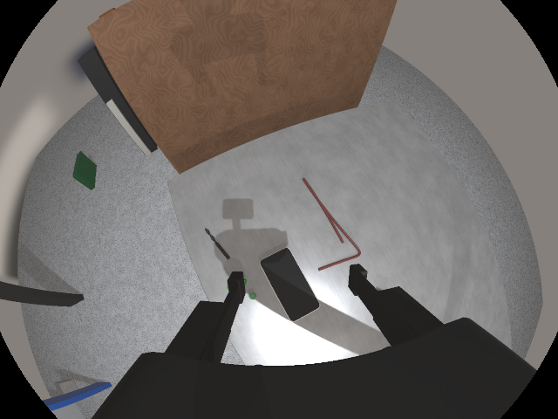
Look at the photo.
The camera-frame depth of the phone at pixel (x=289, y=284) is 13.6 inches.
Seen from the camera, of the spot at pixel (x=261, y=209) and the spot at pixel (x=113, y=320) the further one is the spot at pixel (x=113, y=320).
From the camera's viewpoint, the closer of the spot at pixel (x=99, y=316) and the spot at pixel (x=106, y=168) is the spot at pixel (x=99, y=316).
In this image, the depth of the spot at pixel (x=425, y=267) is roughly 14.3 inches.
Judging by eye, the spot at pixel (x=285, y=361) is 11.5 inches from the camera.
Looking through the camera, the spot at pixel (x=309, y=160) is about 18.1 inches away.
